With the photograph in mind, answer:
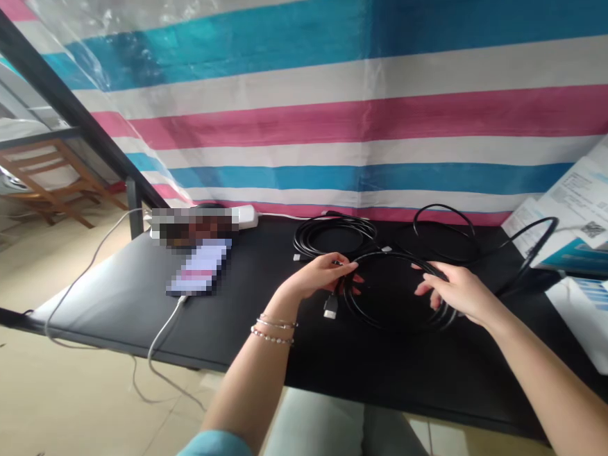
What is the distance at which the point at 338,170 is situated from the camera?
0.411 meters

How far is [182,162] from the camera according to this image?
1.562ft

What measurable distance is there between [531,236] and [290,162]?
0.462 m

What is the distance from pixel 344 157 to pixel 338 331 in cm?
36.8

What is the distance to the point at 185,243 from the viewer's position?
486 millimetres

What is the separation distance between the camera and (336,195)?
1.537 ft

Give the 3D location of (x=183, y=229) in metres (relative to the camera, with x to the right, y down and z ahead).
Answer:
(-0.259, 0.002, 0.480)

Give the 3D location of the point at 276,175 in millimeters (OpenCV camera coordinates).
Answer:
(-57, -149, 456)

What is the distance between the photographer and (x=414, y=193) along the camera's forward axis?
0.431 metres

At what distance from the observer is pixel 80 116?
1.375ft

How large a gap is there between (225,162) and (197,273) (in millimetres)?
295

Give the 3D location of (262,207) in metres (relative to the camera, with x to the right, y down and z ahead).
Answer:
(-0.105, -0.070, 0.561)

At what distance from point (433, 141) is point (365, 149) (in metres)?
0.108

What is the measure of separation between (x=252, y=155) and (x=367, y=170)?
22.6 centimetres

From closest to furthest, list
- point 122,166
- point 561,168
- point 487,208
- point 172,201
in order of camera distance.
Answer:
point 561,168 → point 487,208 → point 122,166 → point 172,201

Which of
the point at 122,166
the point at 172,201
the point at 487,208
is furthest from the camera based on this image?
the point at 172,201

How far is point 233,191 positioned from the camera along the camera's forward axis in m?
0.536

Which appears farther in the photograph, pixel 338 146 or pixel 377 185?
pixel 377 185

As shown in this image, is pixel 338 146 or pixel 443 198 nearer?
pixel 338 146

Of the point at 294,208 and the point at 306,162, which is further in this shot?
the point at 294,208

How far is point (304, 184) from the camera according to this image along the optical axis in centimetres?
46.4

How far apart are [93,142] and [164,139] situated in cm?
16.3

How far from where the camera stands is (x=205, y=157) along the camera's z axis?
44.8 centimetres
